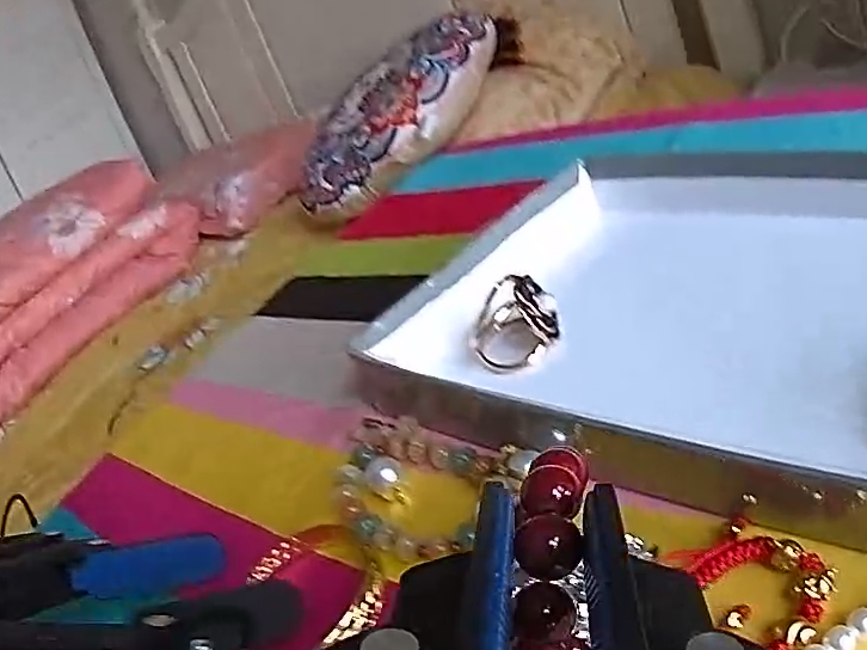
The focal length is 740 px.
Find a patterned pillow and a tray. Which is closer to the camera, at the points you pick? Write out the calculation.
Patterned pillow: at (411, 100), depth ≈ 89.3 cm
Tray: at (749, 311), depth ≈ 26.9 cm
Comparison: 26.9 < 89.3
Closer: tray
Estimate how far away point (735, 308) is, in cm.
27.4
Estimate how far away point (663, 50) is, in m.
1.118
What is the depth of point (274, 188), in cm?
133.4
